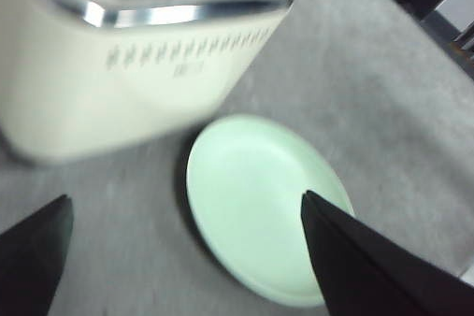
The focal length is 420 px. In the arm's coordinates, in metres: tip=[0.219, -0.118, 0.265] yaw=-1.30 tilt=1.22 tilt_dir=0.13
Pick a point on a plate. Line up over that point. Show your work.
Plate: at (252, 167)
Going straight down, the gripper lands: below the picture
Gap right in the picture ≈ 0.167 m
Gap up in the picture ≈ 0.243 m
Picture right, in the arm's axes = (cos(yaw), sin(yaw)) = (cos(-1.30), sin(-1.30)) = (0.267, -0.964)
Picture up, in the arm's axes = (-sin(yaw), cos(yaw)) = (0.964, 0.267)
Move = gap right × picture right + gap up × picture up = 0.167 × (0.267, -0.964) + 0.243 × (0.964, 0.267) = (0.279, -0.096) m
Goal = tip + move = (0.219, -0.118) + (0.279, -0.096) = (0.498, -0.214) m
Distance to move = √(0.279² + (-0.096)²) = 0.295 m
Lined up already (within 0.02 m)? 0.295 ≥ 0.02, so no
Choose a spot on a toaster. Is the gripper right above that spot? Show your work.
Toaster: at (93, 64)
Going straight down, the gripper lands: below the picture
Gap right in the picture ≈ -0.038 m
Gap up in the picture ≈ 0.160 m
Picture right, in the arm's axes = (cos(yaw), sin(yaw)) = (cos(-1.30), sin(-1.30)) = (0.267, -0.964)
Picture up, in the arm's axes = (-sin(yaw), cos(yaw)) = (0.964, 0.267)
Move = gap right × picture right + gap up × picture up = -0.038 × (0.267, -0.964) + 0.160 × (0.964, 0.267) = (0.144, 0.079) m
Goal = tip + move = (0.219, -0.118) + (0.144, 0.079) = (0.363, -0.039) m
Distance to move = √(0.144² + 0.079²) = 0.164 m
Lined up (within 0.02 m)? 0.164 ≥ 0.02, so no
